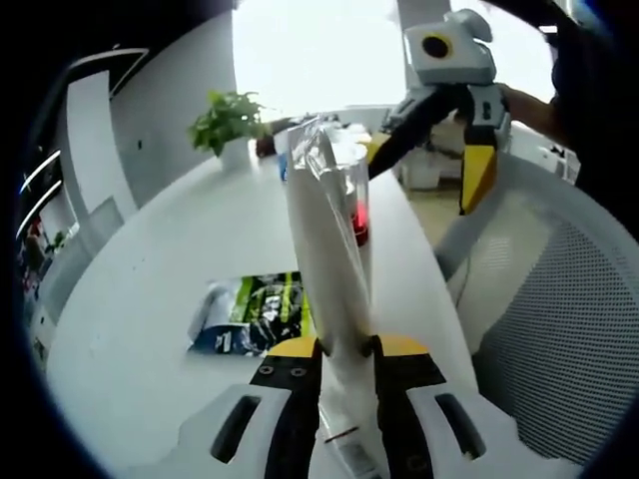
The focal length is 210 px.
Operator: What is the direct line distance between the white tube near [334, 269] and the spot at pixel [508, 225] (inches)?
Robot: Estimated: 9in.
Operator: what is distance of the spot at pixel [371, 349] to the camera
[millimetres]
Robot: That's 103mm.
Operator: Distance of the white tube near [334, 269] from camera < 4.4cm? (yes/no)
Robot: no
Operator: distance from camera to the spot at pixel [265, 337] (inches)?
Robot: Looks like 8in.
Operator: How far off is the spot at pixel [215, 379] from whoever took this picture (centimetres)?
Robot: I'd say 16cm.
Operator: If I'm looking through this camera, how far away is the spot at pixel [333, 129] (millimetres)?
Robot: Somewhere near 986mm.
